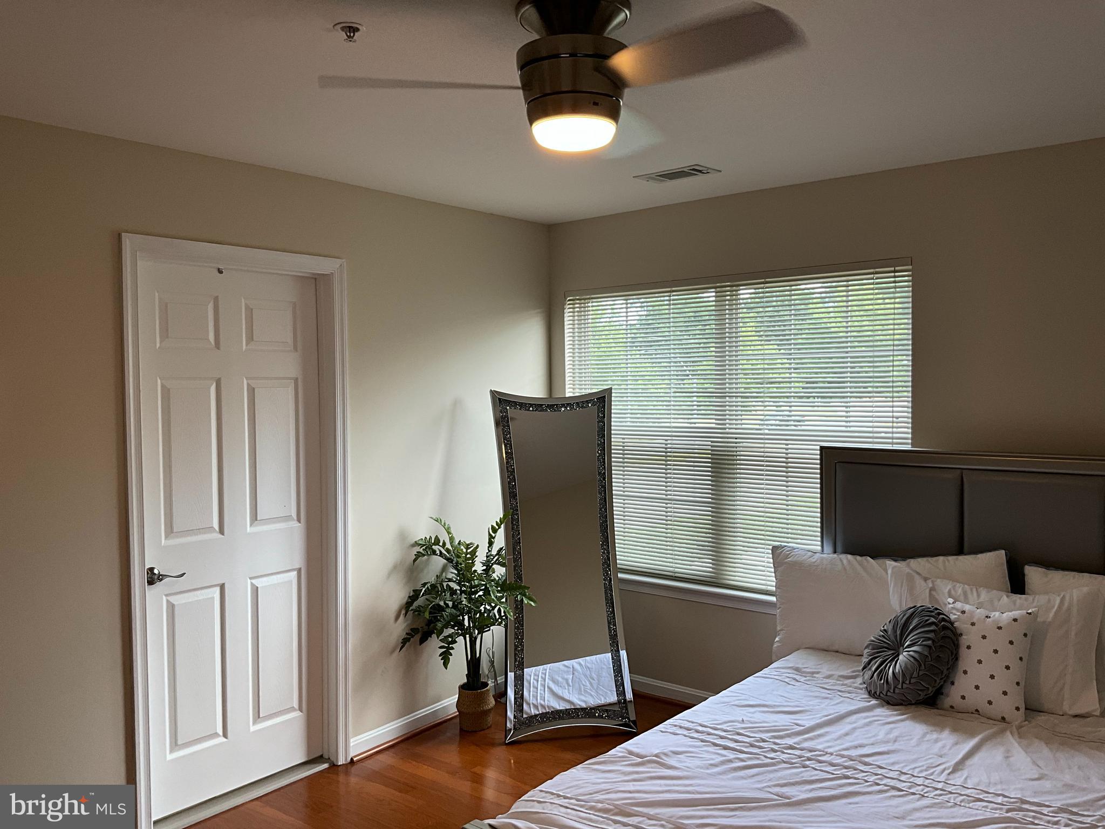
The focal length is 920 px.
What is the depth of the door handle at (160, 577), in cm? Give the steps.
Endpoints: (145, 574), (185, 574)
Actual span ~ 14.4 cm
Span in pixels = 185 - 145 = 40 px
Depth = focal length * actual span / span in pixels = 920 * 14.4 / 40 = 331.2 cm
